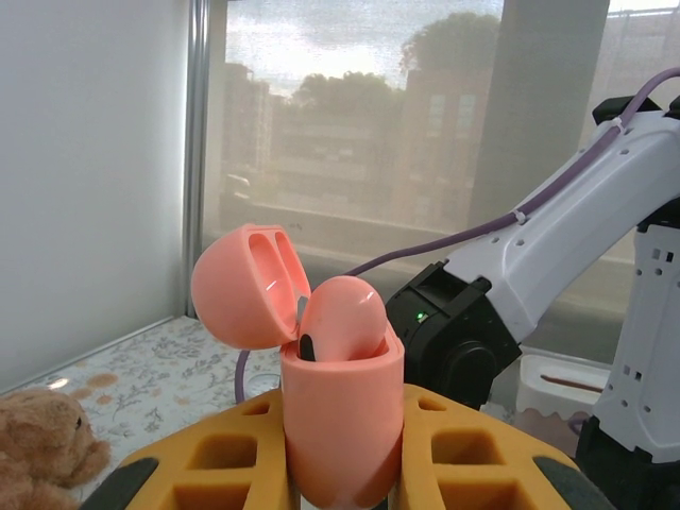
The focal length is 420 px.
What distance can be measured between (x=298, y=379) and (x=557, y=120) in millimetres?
772

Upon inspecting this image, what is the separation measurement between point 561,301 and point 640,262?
0.426 metres

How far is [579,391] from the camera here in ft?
1.860

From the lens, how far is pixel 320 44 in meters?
0.803

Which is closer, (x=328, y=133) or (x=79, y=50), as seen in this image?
(x=79, y=50)

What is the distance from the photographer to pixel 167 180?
2.821 ft

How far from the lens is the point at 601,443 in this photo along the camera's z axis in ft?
1.253

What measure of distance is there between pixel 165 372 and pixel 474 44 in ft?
2.483

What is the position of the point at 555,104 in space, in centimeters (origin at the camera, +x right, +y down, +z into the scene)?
(36.5, -25.0, 68.9)

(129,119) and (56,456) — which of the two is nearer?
(56,456)

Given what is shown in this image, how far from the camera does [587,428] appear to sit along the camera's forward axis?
15.64 inches

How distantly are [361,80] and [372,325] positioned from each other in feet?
2.616

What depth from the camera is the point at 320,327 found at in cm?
6.9

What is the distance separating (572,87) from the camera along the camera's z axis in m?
0.678

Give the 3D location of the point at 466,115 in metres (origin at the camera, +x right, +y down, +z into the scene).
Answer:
(0.233, -0.248, 0.737)

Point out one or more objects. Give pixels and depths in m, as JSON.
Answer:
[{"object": "lid", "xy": [253, 285], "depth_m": 0.068}, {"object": "pink charging case", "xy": [340, 414], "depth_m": 0.063}]

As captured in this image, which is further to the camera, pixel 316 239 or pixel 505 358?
pixel 316 239

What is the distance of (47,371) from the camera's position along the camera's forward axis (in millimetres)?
643
